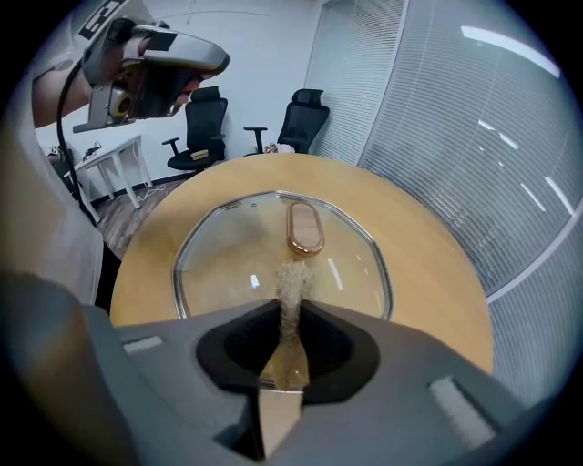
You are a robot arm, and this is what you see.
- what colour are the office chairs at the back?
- The office chairs are black.
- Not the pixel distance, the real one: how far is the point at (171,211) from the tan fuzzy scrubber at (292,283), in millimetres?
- My estimate is 264 millimetres.
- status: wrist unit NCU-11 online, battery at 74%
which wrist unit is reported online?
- The wrist unit online is NCU-11.
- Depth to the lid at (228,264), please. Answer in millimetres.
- It's 168 millimetres away.
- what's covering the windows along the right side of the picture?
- Those are horizontal slatted blinds.
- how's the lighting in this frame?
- Bright indoor lighting
